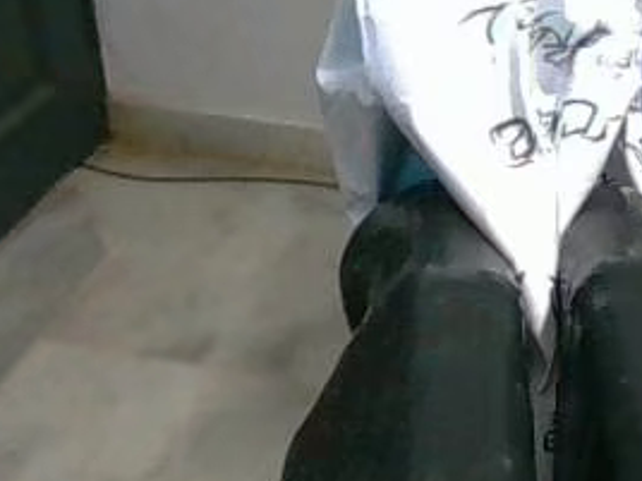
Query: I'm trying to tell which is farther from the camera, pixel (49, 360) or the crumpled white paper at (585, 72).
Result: pixel (49, 360)
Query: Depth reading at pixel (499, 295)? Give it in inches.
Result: 2.7 in
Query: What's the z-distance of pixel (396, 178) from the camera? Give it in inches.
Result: 3.7 in
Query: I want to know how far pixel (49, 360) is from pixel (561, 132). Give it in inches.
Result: 46.6 in
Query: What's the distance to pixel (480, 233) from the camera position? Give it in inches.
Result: 3.2 in
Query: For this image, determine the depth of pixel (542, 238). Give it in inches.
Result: 3.1 in
